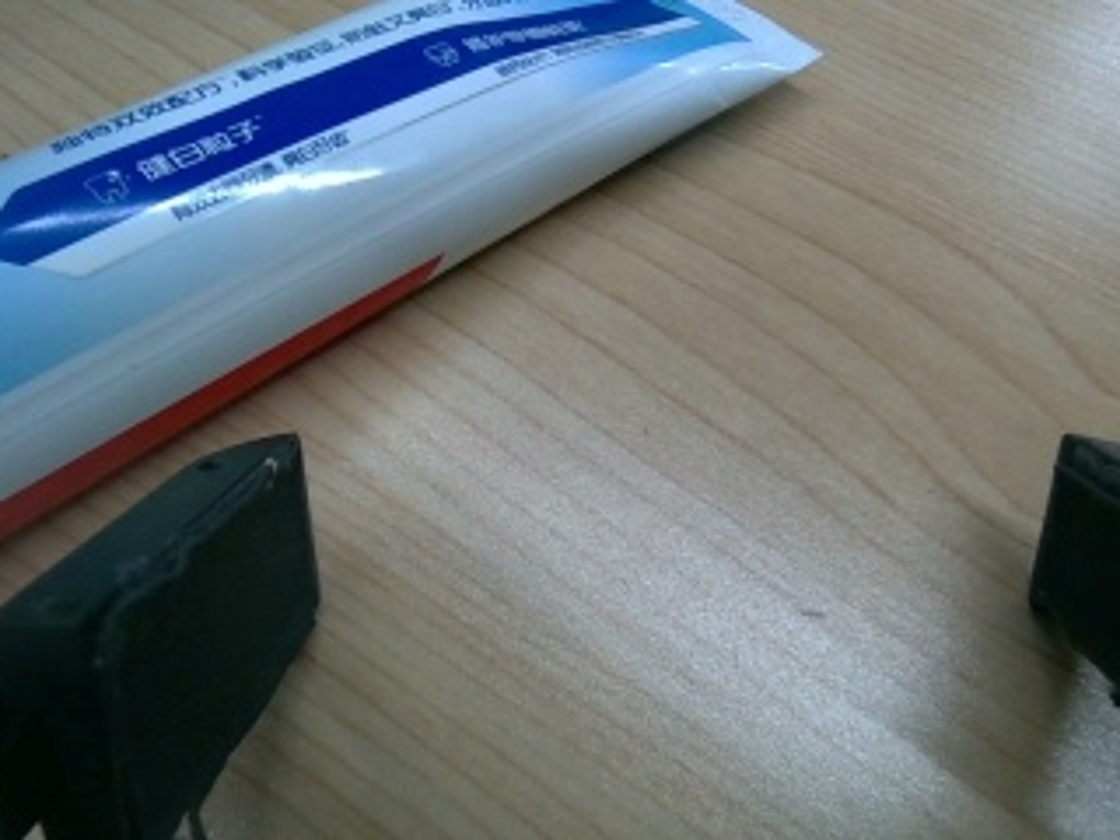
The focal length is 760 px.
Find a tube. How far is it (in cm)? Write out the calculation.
Location: (218, 211)
Edges: (192, 82), (341, 335)
Apparent span = √((341 − 192)² + (335 − 82)²) = 294 px
True span ≈ 3.8 cm
Depth = focal length × true span ÷ apparent span = 760 × 3.8 ÷ 294 = 9.8 cm
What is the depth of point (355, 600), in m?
0.10
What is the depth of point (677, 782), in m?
0.09
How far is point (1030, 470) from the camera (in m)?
0.11
